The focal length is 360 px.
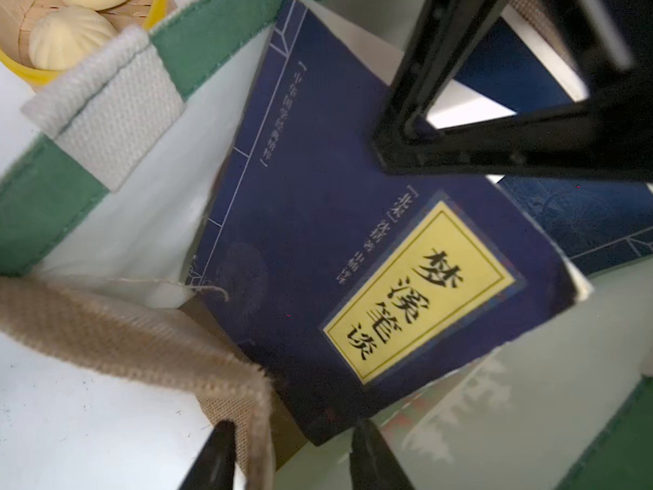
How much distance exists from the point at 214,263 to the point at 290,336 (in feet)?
0.202

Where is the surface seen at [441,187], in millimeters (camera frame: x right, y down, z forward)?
(36, -18, 120)

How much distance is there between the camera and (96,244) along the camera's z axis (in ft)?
0.442

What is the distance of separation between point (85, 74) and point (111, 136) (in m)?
0.020

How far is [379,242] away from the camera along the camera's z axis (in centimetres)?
14.2

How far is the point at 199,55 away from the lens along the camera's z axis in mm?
117

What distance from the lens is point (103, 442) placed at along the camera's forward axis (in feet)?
0.922

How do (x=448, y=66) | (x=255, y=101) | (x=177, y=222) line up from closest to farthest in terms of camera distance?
1. (x=448, y=66)
2. (x=255, y=101)
3. (x=177, y=222)

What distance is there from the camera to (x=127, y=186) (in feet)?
0.420

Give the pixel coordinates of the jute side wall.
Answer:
(112, 328)

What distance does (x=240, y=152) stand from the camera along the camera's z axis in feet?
0.545

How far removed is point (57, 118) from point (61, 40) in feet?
0.903

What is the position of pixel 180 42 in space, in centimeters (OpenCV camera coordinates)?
(-4.6, -5.9, 10.7)

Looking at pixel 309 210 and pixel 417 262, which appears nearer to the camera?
pixel 417 262

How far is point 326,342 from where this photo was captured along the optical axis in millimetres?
182

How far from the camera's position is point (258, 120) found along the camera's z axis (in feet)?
0.504

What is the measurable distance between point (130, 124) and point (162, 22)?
3.1cm

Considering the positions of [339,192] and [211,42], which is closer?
[211,42]
